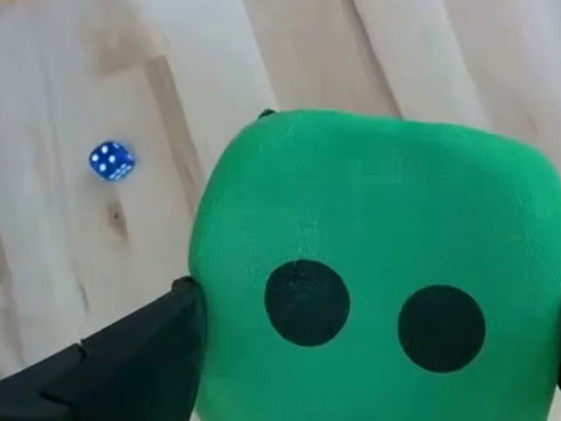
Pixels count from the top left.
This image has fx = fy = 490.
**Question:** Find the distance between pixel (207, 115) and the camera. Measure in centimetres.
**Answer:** 24.1 centimetres

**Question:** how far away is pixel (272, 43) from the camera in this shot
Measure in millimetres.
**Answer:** 236 millimetres

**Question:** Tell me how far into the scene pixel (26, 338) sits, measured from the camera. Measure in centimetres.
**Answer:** 25.3 centimetres

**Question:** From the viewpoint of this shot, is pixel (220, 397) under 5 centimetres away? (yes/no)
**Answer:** no

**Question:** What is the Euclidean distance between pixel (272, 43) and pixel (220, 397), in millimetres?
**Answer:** 177 millimetres

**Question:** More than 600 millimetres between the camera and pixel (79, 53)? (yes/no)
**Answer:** no

